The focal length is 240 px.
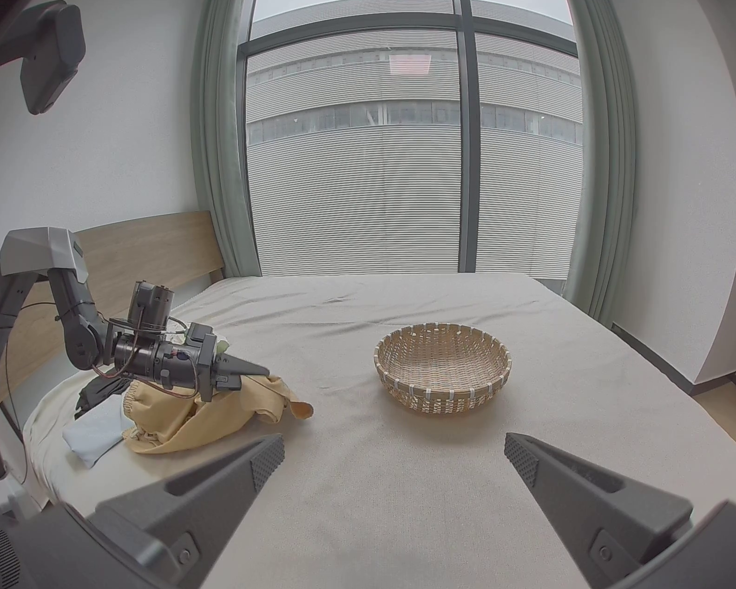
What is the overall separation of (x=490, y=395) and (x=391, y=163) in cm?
137.6

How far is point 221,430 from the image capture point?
1.136 ft

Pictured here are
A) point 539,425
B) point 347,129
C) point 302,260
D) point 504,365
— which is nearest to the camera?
point 539,425

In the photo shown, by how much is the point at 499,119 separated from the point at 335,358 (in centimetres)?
148.5

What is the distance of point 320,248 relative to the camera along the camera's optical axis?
5.086 ft

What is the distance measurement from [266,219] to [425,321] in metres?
1.306

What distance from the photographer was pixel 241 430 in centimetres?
38.5

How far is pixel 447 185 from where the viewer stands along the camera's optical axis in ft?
4.409

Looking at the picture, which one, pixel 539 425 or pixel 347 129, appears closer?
pixel 539 425

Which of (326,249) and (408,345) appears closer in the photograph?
(408,345)

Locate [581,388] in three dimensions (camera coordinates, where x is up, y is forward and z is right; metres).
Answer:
(-0.195, 0.372, 0.454)

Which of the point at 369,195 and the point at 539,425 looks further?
the point at 369,195

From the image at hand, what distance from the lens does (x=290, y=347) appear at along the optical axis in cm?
66.9

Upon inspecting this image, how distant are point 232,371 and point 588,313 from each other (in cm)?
181.2

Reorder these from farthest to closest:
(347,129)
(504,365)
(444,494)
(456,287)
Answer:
1. (347,129)
2. (456,287)
3. (504,365)
4. (444,494)

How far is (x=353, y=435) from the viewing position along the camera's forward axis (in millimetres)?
369

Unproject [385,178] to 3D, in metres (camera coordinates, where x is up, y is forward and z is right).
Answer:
(0.694, 1.382, 0.094)

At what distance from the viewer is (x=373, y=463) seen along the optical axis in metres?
0.312

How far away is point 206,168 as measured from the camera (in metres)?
1.308

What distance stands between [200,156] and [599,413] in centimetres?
213.7

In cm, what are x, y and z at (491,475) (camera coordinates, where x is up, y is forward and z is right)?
(-25.4, 25.7, 17.1)

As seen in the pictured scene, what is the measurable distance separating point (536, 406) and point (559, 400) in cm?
5.8

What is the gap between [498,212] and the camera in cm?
124.0
